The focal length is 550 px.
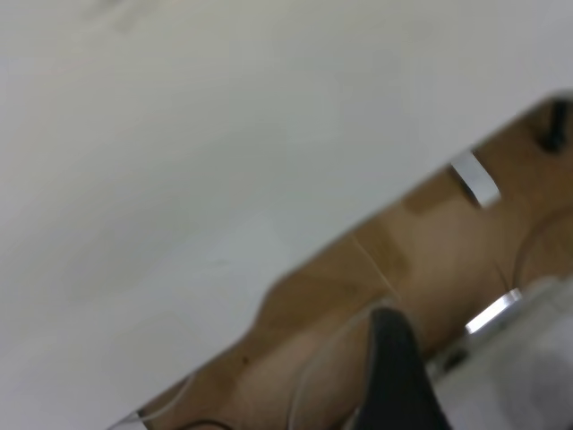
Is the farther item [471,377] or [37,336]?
[471,377]

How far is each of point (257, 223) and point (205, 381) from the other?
0.83 meters

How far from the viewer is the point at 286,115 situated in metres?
0.49

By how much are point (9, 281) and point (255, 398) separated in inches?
33.21

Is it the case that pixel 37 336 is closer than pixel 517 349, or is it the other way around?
pixel 37 336

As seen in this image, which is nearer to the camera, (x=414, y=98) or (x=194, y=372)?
(x=194, y=372)

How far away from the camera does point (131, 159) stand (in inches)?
18.71

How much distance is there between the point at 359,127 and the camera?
1.622 feet

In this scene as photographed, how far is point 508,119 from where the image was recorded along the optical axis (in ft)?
1.65

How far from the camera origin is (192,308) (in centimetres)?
44.4

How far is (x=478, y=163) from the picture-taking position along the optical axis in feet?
4.54

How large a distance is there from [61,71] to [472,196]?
108.7 cm

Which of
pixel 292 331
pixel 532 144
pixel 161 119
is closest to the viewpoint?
pixel 161 119

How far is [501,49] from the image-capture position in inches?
20.68

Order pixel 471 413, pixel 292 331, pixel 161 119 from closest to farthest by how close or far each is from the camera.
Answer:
pixel 161 119 < pixel 471 413 < pixel 292 331

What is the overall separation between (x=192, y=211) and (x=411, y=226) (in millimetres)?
946

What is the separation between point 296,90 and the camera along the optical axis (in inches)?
19.72

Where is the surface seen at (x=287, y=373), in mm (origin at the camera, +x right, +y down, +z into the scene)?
(-11, 337, 1219)

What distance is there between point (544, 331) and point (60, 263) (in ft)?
1.73

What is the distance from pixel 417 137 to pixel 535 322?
0.30 m

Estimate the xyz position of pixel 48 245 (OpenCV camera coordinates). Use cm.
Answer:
(-19.9, 2.0, 45.2)

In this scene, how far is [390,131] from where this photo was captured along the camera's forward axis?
495 millimetres

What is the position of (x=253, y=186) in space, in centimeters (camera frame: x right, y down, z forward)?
(-3.4, -3.0, 47.4)
